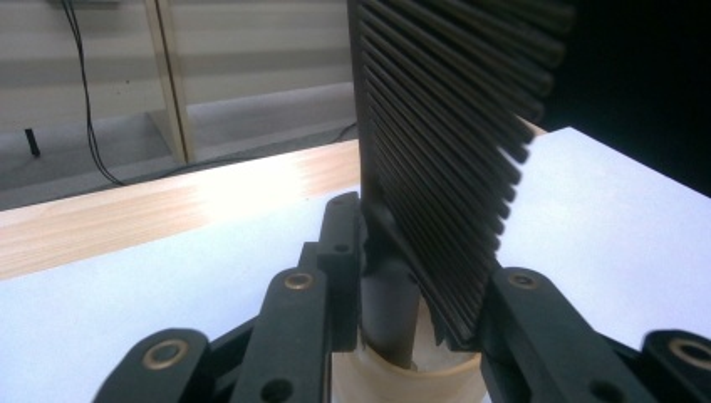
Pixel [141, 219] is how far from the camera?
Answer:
about 284 mm
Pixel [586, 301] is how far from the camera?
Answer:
about 255 mm
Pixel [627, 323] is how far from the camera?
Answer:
about 243 mm
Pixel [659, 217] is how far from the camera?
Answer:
about 350 mm
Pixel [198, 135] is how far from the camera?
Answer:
about 1468 mm
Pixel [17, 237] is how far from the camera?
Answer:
about 256 mm
